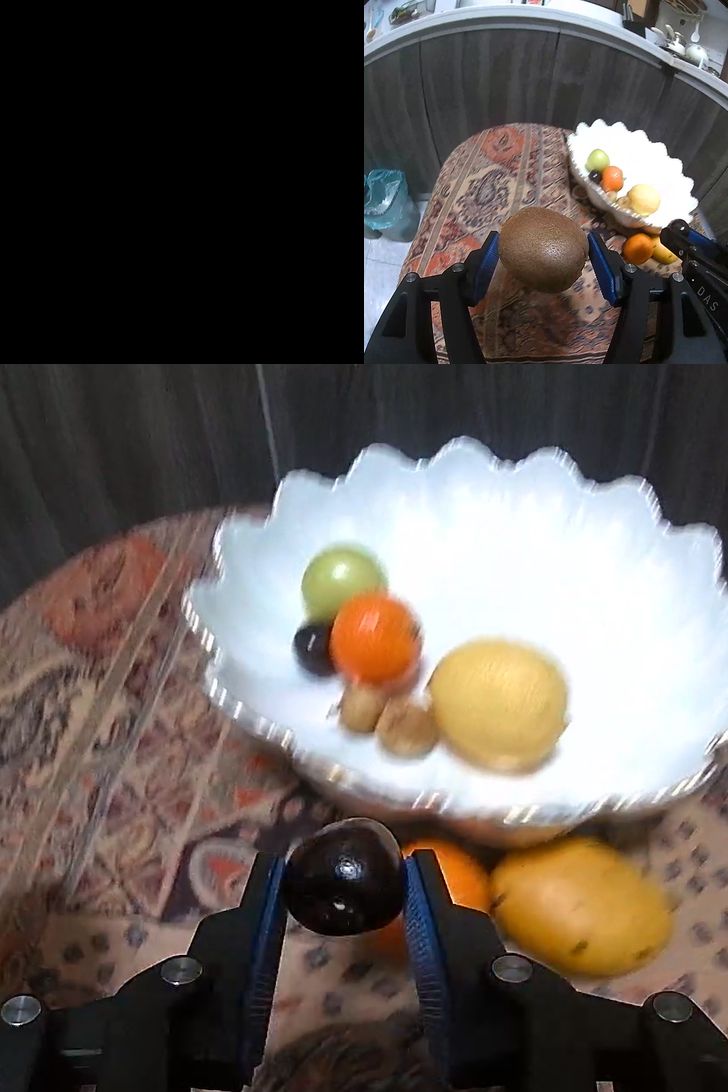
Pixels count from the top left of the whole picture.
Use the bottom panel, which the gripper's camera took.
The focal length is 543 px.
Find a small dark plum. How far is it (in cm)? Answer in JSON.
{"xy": [344, 877], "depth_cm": 11.2}
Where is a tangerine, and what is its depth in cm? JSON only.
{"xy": [375, 637], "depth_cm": 24.6}
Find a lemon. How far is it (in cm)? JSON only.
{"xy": [498, 700], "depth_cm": 20.7}
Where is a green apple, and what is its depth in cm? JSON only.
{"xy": [342, 579], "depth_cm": 27.4}
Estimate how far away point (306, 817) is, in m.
0.24
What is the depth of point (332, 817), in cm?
23.9
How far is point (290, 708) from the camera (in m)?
0.25
